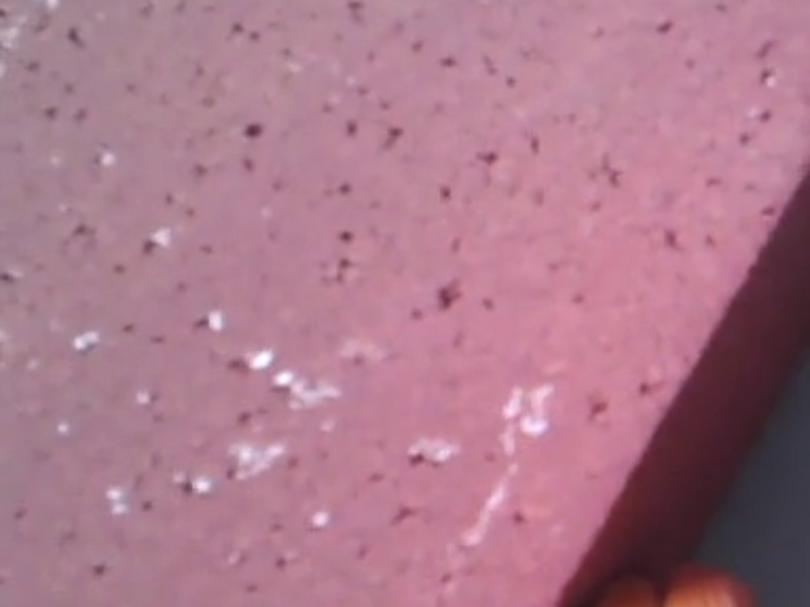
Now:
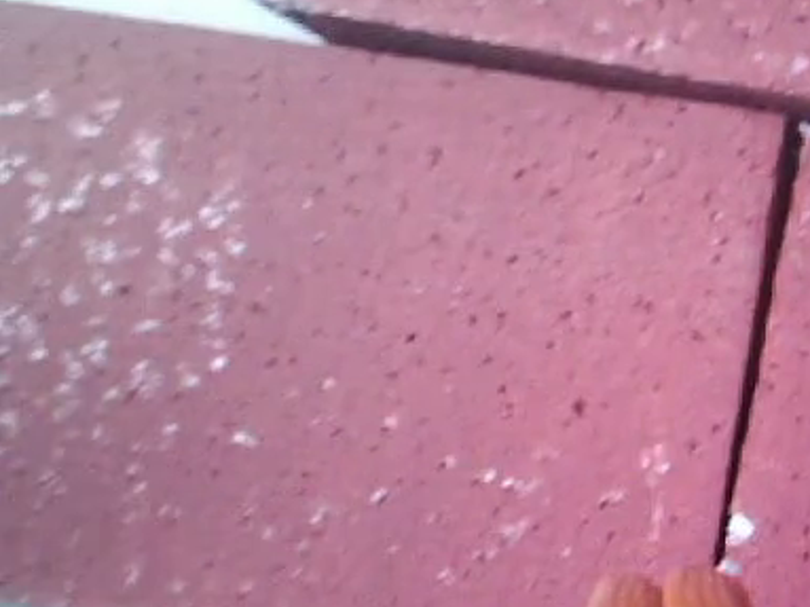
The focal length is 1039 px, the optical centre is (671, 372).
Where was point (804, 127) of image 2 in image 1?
out of view
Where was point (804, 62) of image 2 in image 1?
out of view
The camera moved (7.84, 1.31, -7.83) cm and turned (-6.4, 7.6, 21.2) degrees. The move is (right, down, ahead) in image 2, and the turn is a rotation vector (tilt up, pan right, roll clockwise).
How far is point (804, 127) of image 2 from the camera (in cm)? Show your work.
Match in image 1: out of view, so can't triangulate
Estimated depth ≈ 18.1 cm
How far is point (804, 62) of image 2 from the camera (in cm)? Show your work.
Match in image 1: out of view, so can't triangulate
Estimated depth ≈ 17.9 cm
